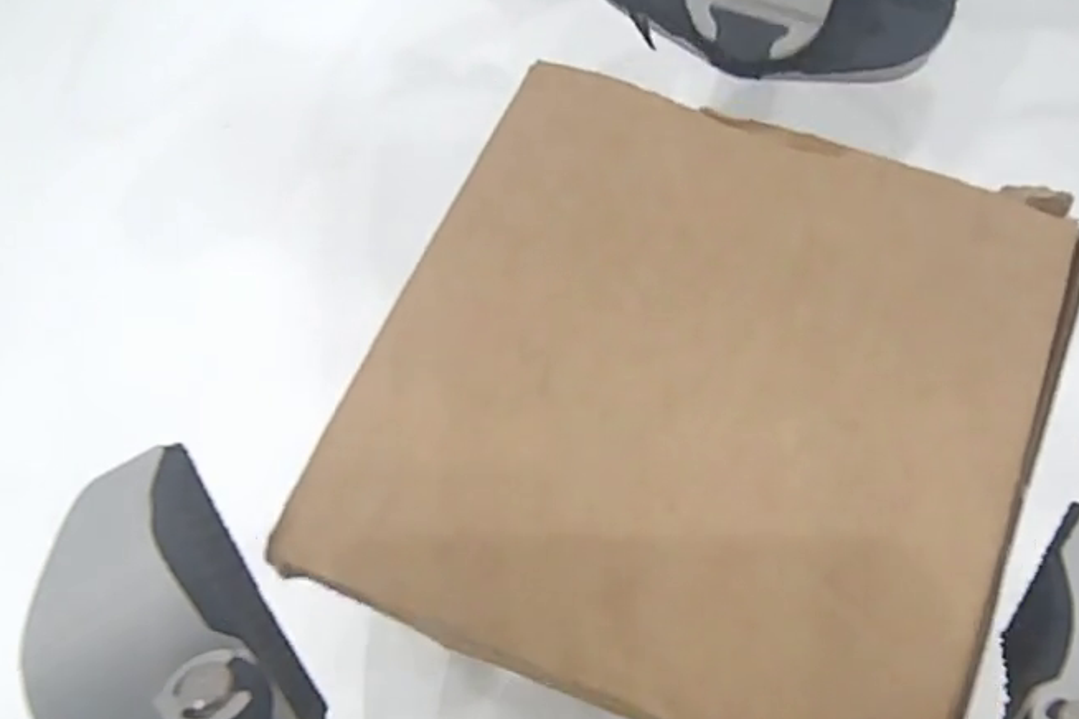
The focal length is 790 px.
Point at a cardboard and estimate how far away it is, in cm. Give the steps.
Position in the image: (685, 432)
Edge pixels: (405, 292), (1013, 521)
Size in pixels = sqrt((1013 - 405)^2 + (521 - 292)^2) = 650 px
Real size ≈ 8.2 cm
Depth = focal length * real size / size in pixels = 790 * 8.2 / 650 = 10.0 cm
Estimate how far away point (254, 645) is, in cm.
8.7
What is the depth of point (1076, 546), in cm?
10.6
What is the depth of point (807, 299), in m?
0.104
